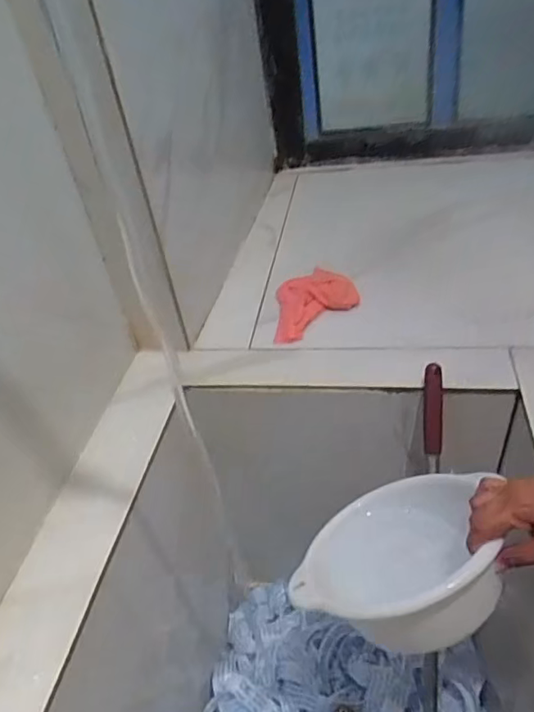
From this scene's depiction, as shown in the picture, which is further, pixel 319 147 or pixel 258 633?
pixel 319 147

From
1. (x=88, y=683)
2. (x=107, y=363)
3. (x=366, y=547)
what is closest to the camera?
(x=366, y=547)

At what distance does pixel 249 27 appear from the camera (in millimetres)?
1066

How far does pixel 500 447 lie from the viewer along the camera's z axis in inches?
25.43

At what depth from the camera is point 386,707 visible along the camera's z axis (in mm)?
666

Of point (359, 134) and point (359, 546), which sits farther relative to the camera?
point (359, 134)

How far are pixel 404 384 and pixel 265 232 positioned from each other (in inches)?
19.18

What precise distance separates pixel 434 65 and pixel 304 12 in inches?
11.30

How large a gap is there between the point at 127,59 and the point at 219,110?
280mm

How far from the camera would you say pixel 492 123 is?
1.057 metres

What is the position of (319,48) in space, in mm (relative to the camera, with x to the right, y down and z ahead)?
(112, -660, 1192)

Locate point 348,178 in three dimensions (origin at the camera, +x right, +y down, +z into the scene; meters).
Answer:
(0.166, -0.363, 1.130)

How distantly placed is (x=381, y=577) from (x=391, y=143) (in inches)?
34.01

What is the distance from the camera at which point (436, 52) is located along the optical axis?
0.999 metres

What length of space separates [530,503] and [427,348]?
26.9cm

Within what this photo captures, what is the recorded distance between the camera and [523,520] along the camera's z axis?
1.491ft

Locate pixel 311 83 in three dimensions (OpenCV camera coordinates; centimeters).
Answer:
(10.4, -63.2, 128.8)

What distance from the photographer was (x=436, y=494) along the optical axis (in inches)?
23.29

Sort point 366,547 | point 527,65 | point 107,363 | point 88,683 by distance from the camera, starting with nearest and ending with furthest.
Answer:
point 366,547, point 107,363, point 88,683, point 527,65

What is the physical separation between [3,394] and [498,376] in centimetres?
52.5

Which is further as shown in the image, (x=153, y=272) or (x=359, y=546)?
(x=153, y=272)

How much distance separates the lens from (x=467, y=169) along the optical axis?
1.077 meters

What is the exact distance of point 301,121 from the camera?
137.8cm
